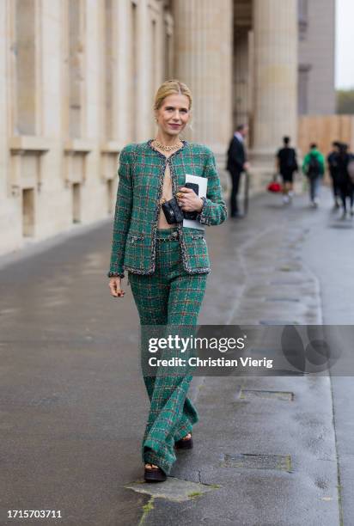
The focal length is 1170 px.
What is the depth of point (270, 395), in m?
7.02
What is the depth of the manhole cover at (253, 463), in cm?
551.2
